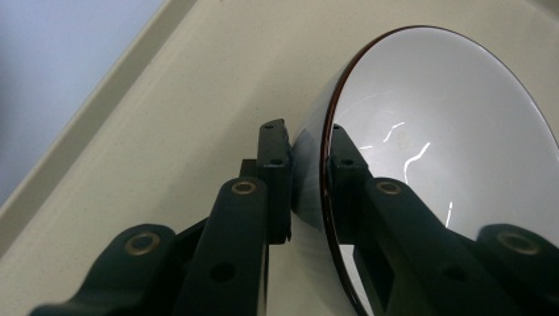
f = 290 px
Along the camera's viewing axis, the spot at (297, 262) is 15.5 cm out.
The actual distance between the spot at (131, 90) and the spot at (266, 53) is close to 7.8 cm.
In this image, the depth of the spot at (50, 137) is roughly 14.7 cm.
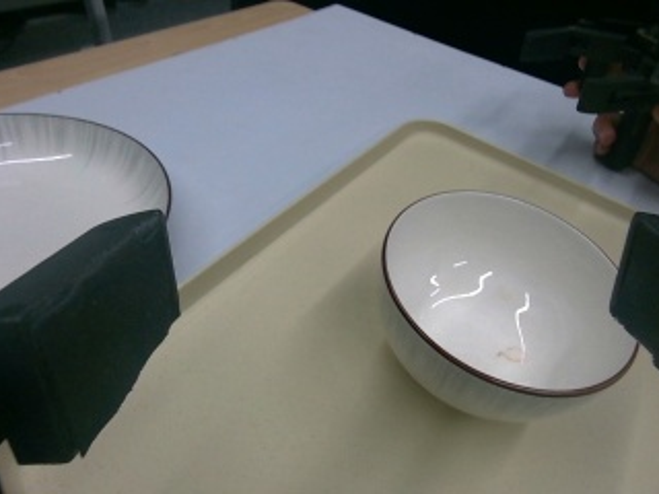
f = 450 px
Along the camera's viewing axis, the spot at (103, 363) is 6.5 cm out.
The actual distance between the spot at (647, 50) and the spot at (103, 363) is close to 40.4 cm.
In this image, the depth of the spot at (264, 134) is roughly 37.0 cm.
